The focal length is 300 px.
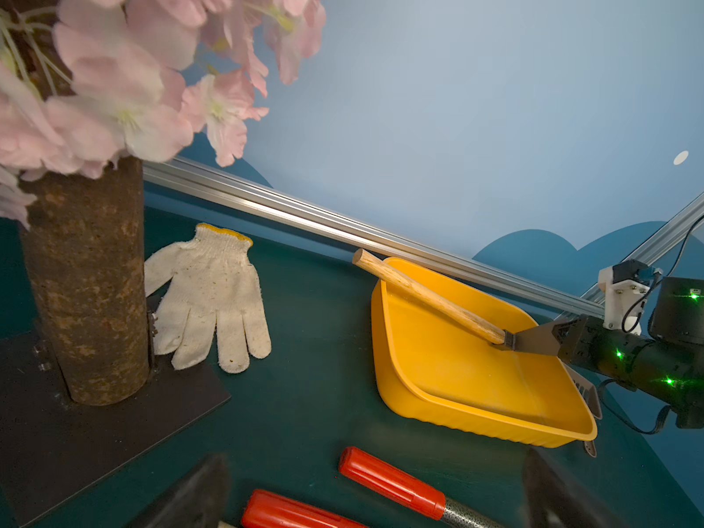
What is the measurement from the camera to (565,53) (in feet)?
1.283

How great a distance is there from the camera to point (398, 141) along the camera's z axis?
44.0 centimetres

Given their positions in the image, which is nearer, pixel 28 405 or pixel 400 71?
pixel 28 405

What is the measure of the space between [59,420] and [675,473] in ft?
3.073

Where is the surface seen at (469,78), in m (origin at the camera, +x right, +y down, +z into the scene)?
(0.158, -0.228, 0.398)

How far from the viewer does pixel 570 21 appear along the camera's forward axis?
370 mm

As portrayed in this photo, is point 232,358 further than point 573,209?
No

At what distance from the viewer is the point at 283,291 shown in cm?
41.6

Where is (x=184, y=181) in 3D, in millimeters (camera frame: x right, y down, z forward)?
(-202, -91, 384)

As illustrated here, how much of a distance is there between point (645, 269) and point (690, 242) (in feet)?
1.336

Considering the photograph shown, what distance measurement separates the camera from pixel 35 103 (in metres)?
0.099

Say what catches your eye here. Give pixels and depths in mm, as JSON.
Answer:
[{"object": "black base plate", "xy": [71, 439], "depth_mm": 225}, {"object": "storage box", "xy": [460, 413], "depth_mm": 320}]

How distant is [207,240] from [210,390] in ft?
0.654

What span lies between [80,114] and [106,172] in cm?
5.4

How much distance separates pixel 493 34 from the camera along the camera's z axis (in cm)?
37.2

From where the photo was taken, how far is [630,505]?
1.303 feet

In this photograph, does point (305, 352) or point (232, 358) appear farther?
point (305, 352)

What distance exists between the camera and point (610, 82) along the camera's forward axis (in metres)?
0.417
